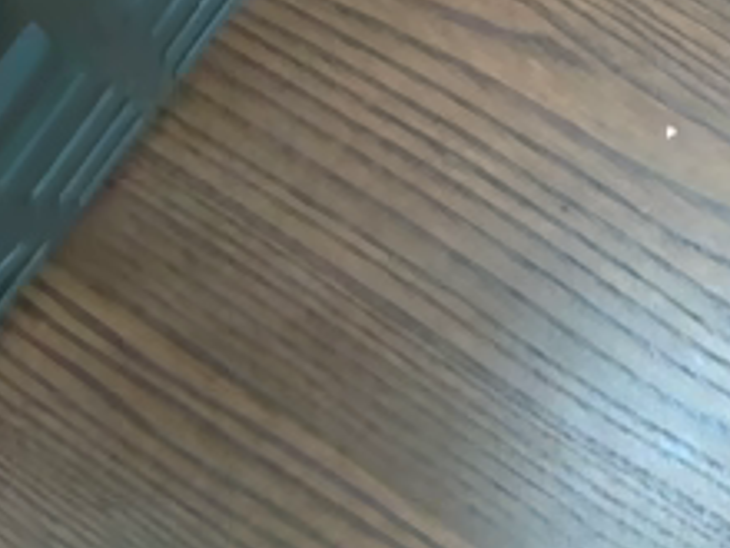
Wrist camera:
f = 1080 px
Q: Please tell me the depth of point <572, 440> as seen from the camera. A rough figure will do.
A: 28 cm
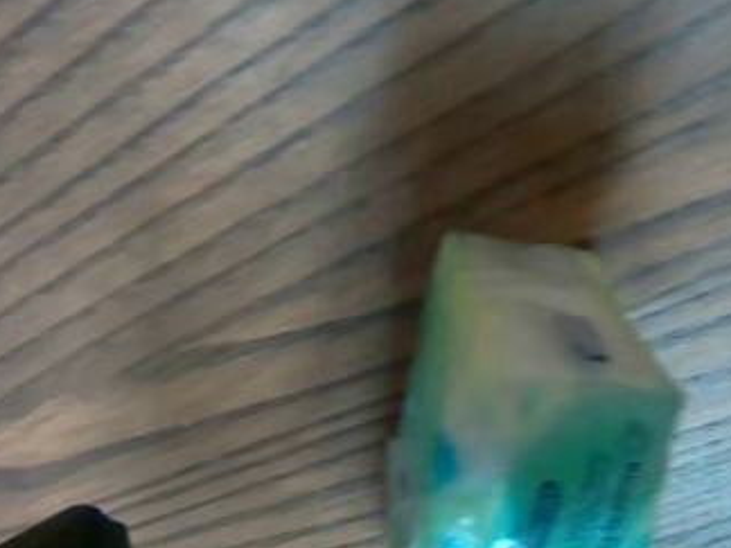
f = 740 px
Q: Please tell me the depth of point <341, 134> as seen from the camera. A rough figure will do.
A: 12 cm
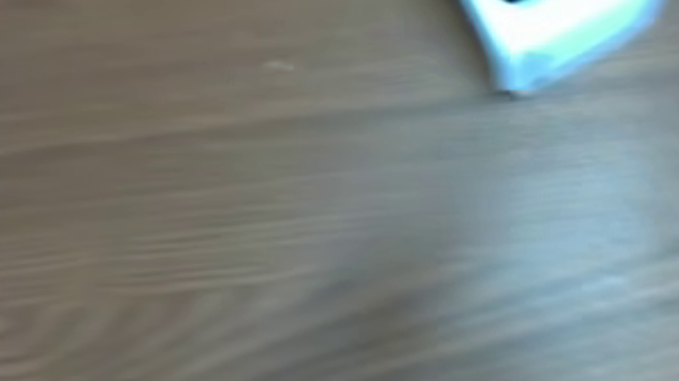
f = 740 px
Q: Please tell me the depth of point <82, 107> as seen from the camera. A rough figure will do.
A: 43 cm
